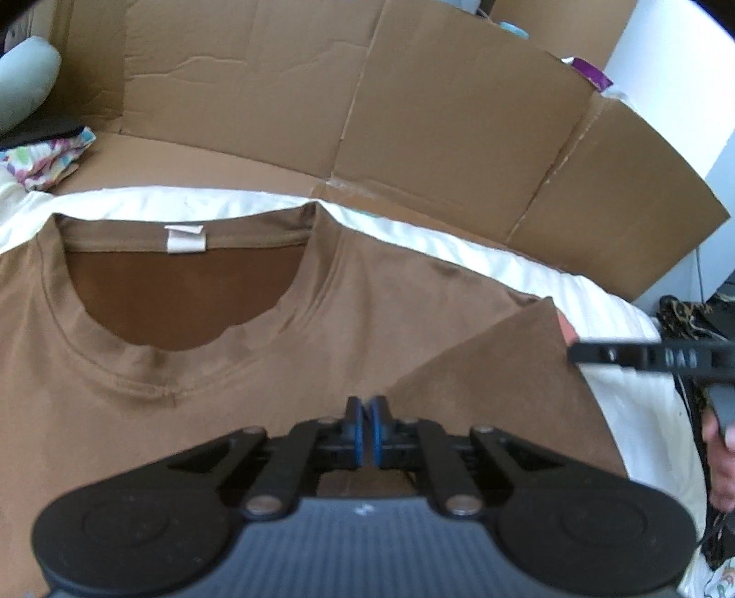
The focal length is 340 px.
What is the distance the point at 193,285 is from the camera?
179mm

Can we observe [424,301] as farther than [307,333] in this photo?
Yes

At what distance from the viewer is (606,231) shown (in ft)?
1.019

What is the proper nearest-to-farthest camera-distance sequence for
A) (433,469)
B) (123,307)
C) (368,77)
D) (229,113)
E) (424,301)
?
(433,469), (123,307), (424,301), (368,77), (229,113)

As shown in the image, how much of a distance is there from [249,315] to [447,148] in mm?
256

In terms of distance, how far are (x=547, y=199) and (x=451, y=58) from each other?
0.178m

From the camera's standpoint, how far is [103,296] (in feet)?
0.495

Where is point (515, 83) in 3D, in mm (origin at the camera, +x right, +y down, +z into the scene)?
(141, -222, 235)

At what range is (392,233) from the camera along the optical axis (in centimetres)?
27.7

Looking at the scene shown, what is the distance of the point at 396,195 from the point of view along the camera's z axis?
0.349 metres

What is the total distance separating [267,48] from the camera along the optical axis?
24.5cm

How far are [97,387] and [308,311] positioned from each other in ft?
0.409

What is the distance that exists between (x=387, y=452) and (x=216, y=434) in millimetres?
85

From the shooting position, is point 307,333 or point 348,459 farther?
point 307,333

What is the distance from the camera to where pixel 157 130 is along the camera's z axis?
1.029 ft

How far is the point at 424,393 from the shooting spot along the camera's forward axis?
185 mm

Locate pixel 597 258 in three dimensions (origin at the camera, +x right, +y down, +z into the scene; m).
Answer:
(0.294, -0.078, 0.347)

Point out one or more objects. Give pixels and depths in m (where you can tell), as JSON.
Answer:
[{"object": "white sheet", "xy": [551, 276], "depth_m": 0.319}, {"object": "patterned cloth", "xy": [46, 157]}, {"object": "brown T-shirt", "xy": [193, 368], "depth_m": 0.150}]
